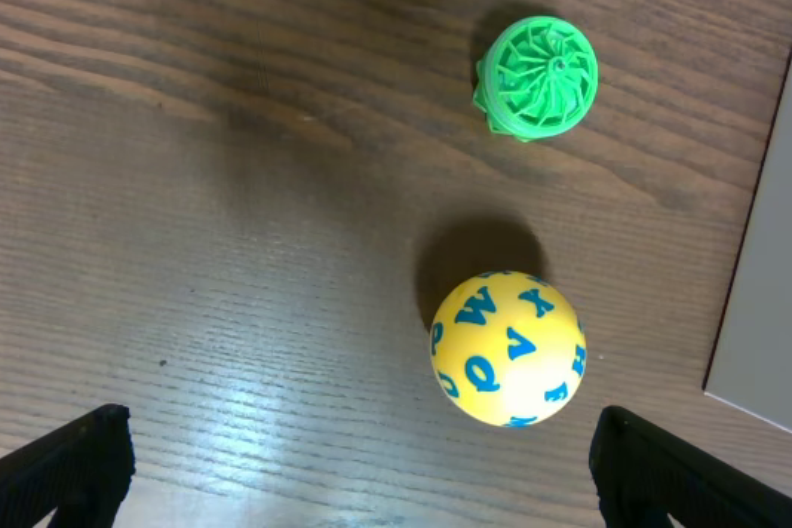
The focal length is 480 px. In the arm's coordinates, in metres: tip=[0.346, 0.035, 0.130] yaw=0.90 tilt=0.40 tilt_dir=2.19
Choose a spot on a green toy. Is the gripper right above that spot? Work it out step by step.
Green toy: at (537, 68)
Spot straight below the gripper: (319, 311)
Error right in the image ≈ 0.091 m
Error up in the image ≈ 0.109 m
Image right, in the arm's axes = (cos(yaw), sin(yaw)) = (cos(0.90), sin(0.90)) = (0.622, 0.783)
Image up, in the arm's axes = (-sin(yaw), cos(yaw)) = (-0.783, 0.622)
Move = error right · image right + error up · image up = 0.091 · (0.622, 0.783) + 0.109 · (-0.783, 0.622) = (-0.029, 0.139) m
Target = tip + move = (0.346, 0.035) + (-0.029, 0.139) = (0.317, 0.174) m
Length of the move = √((-0.029)² + 0.139²) = 0.142 m
Lined up (within 0.02 m)? 0.142 ≥ 0.02, so no
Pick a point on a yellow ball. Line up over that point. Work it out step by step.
Yellow ball: at (507, 340)
Spot straight below the gripper: (319, 311)
Error right in the image ≈ 0.068 m
Error up in the image ≈ -0.001 m
Image right, in the arm's axes = (cos(yaw), sin(yaw)) = (cos(0.90), sin(0.90)) = (0.622, 0.783)
Image up, in the arm's axes = (-sin(yaw), cos(yaw)) = (-0.783, 0.622)
Move = error right · image right + error up · image up = 0.068 · (0.622, 0.783) + (-0.001) · (-0.783, 0.622) = (0.043, 0.053) m
Target = tip + move = (0.346, 0.035) + (0.043, 0.053) = (0.389, 0.088) m
Length of the move = √(0.043² + 0.053²) = 0.068 m
Lined up before the move (within 0.02 m)? 0.068 ≥ 0.02, so no
